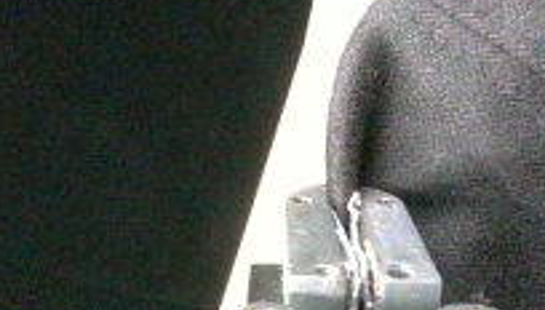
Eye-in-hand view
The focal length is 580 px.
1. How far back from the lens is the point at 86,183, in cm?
127.3 cm.
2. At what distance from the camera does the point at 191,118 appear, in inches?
About 55.9 in.
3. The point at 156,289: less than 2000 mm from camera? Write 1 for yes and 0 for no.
1
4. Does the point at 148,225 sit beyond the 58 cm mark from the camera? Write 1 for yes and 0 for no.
1
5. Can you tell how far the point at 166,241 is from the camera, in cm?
139.9 cm.
